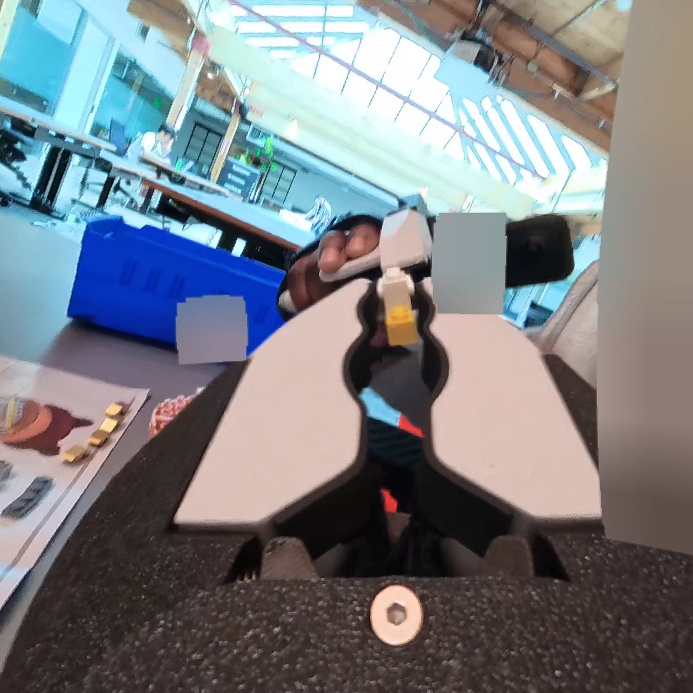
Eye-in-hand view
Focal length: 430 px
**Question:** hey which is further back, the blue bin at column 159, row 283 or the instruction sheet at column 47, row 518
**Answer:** blue bin

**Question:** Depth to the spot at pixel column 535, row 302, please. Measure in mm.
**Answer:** 3558

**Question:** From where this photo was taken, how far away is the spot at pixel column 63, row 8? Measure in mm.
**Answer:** 5094

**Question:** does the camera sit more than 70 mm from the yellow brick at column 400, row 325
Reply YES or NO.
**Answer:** YES

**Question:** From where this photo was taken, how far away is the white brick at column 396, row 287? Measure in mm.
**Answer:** 131

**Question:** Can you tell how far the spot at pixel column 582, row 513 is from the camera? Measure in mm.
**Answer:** 62

